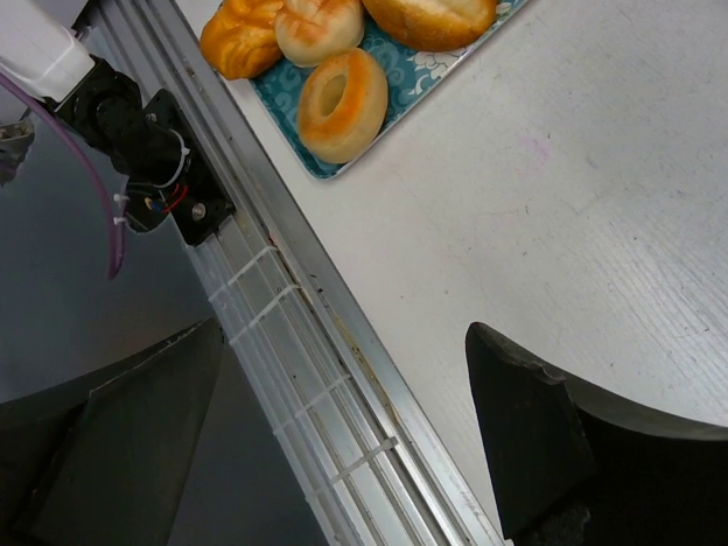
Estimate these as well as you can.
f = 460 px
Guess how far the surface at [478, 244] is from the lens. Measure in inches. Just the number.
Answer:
14.1
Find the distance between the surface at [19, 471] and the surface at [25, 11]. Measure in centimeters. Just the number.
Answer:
41.6
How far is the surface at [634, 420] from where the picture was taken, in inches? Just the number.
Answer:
2.8
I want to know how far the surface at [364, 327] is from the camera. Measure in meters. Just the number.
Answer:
0.400
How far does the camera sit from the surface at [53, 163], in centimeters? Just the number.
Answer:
64.9
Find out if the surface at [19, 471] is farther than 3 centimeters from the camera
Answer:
Yes.
